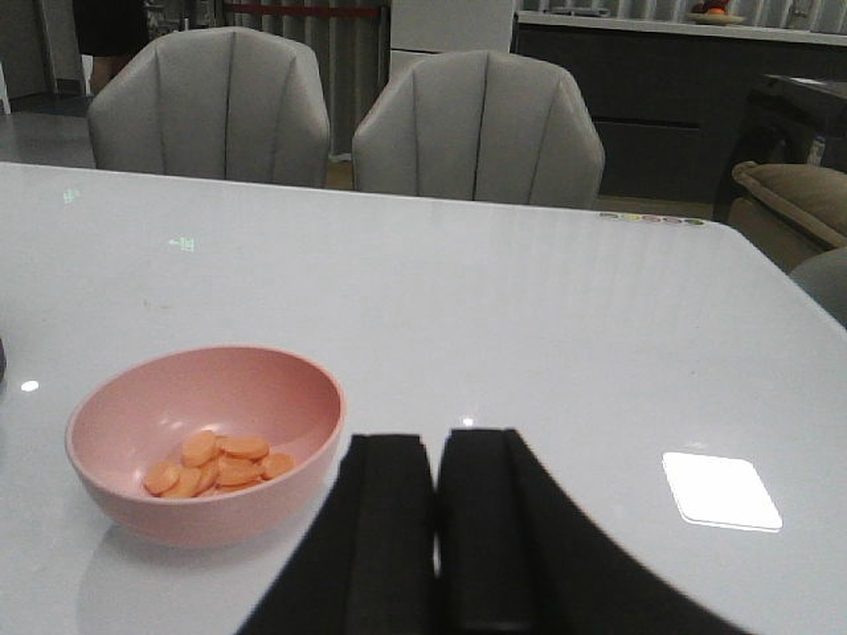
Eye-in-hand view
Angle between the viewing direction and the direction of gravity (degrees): 64 deg
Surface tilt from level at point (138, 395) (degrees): 68 deg
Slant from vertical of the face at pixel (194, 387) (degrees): 25 deg
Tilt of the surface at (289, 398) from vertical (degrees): 21 deg
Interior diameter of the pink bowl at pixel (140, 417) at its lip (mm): 134mm
